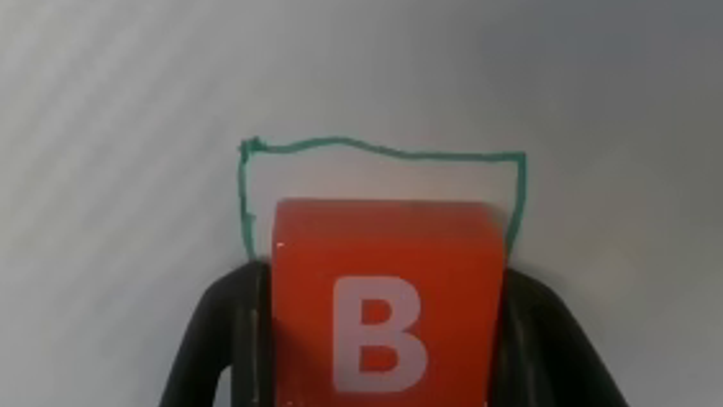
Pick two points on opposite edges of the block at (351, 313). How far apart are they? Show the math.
Real size ≈ 2.9 cm
Edges: (273, 313), (496, 313)
Size in the image = 496 − 273 = 223 px
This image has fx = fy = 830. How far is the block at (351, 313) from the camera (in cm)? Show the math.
Depth = focal length × real size ÷ size in the image = 830 × 2.9 ÷ 223 = 10.8 cm
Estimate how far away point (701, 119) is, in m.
0.112
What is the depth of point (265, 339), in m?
0.107
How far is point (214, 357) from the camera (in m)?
0.106
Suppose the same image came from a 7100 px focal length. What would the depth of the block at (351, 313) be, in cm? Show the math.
Depth = focal length × real size ÷ size in the image = 7100 × 2.9 ÷ 223 = 92.3 cm
